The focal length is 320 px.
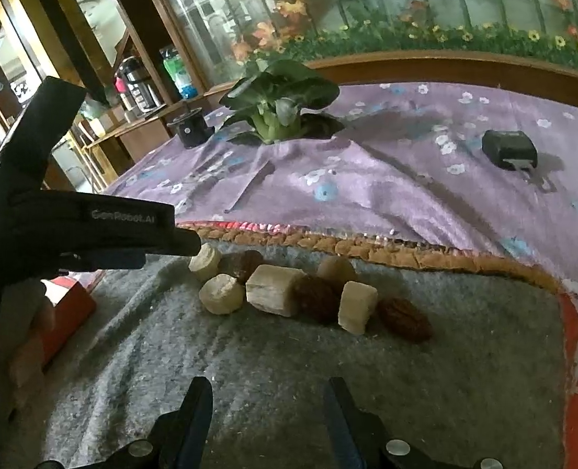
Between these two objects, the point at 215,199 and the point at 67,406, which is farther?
the point at 215,199

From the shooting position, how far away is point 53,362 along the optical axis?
0.20 metres

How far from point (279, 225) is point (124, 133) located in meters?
1.75

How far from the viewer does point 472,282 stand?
15.9cm

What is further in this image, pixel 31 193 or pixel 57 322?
pixel 57 322

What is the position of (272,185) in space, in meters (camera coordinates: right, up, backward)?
(-0.016, 0.051, -0.328)

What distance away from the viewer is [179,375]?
0.17 meters

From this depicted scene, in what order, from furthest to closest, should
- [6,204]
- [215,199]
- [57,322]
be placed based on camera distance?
[215,199]
[57,322]
[6,204]

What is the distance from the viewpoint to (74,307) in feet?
0.76

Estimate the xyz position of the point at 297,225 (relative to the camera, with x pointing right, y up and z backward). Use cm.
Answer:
(0.6, 0.7, -24.5)

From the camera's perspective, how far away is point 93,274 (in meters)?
0.32

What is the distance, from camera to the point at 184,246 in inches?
7.99

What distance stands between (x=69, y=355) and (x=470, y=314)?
288 millimetres

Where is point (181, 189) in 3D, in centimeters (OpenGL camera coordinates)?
(-14.0, 6.4, -41.1)

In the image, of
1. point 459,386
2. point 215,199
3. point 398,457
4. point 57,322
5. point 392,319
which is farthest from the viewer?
point 215,199

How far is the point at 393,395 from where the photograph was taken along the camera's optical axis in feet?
0.42

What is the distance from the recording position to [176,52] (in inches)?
52.47

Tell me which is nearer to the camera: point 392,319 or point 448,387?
point 448,387

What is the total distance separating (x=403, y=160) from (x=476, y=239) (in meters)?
0.14

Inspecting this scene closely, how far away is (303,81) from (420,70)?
0.91 metres

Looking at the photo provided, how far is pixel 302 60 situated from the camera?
1.22m

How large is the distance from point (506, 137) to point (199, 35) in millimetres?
1517
